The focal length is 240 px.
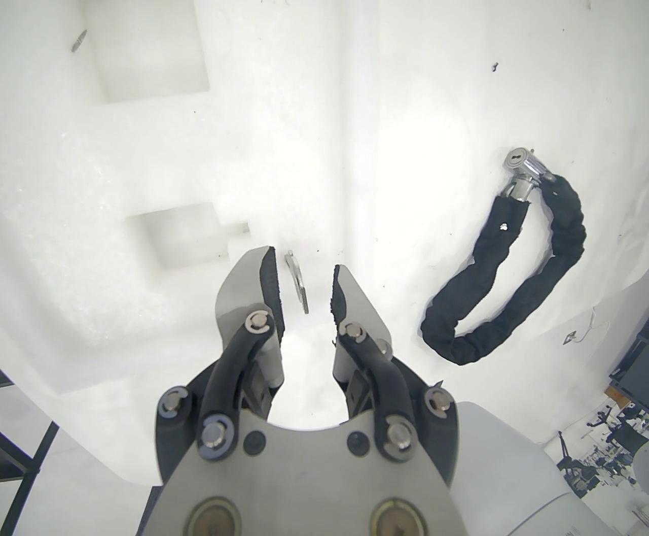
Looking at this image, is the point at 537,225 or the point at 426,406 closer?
the point at 426,406

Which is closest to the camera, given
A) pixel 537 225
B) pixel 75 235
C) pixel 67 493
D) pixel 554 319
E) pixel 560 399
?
pixel 75 235

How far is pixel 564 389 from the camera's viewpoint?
253.8 cm

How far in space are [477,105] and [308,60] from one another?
0.449 ft

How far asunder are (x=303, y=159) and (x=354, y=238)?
0.236 feet

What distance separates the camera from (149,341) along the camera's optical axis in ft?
0.579

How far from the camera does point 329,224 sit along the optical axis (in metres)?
0.181

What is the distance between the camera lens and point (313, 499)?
0.161 ft

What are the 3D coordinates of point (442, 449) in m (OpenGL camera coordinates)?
(0.035, -0.046, -0.060)

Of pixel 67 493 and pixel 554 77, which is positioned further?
pixel 67 493

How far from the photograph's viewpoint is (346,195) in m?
0.176

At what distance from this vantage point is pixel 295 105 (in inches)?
5.52

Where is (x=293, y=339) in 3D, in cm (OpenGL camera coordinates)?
(-1.5, -6.1, -22.2)

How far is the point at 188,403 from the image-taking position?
69mm

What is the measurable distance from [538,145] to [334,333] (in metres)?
0.260

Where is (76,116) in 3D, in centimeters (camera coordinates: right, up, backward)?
(-11.5, 7.7, -10.9)

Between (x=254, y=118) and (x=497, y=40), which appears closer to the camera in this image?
(x=254, y=118)

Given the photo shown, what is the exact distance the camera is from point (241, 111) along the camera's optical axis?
0.437 feet

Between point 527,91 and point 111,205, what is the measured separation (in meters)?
0.316

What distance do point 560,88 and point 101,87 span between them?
1.120 feet

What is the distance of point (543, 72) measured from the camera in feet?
0.586

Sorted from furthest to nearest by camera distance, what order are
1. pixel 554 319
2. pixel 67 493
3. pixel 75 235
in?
pixel 67 493 > pixel 554 319 > pixel 75 235

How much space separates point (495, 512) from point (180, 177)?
0.529 metres
